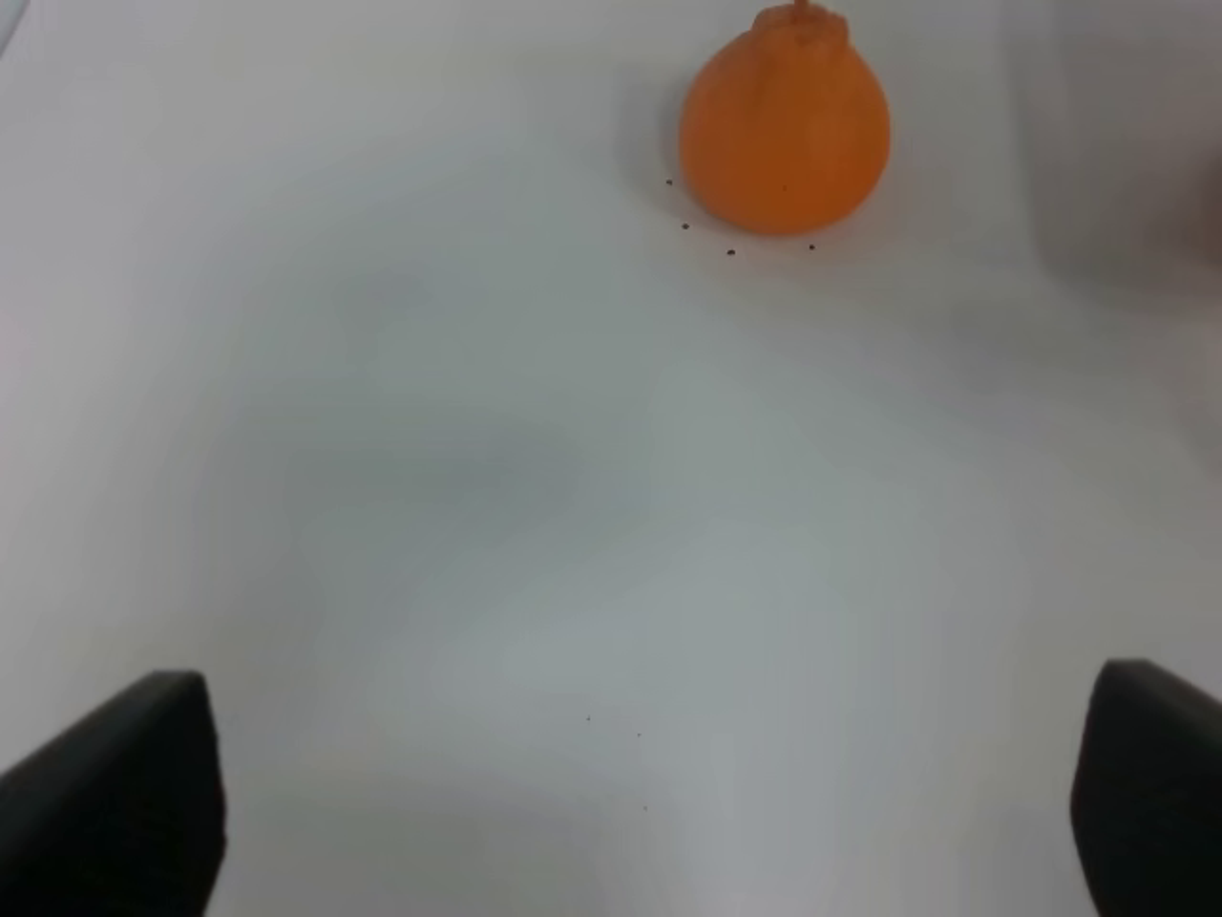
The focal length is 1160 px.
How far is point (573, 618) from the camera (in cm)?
36.4
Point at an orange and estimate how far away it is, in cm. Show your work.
Location: (785, 125)
Opposite edges: (706, 212), (860, 58)
Size in the image = √((860 − 706)² + (212 − 58)²) = 218 px
Physical size ≈ 8.1 cm
Depth = focal length × physical size ÷ size in the image = 1160 × 8.1 ÷ 218 = 43.1 cm
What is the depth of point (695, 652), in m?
0.35
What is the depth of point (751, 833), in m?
0.32
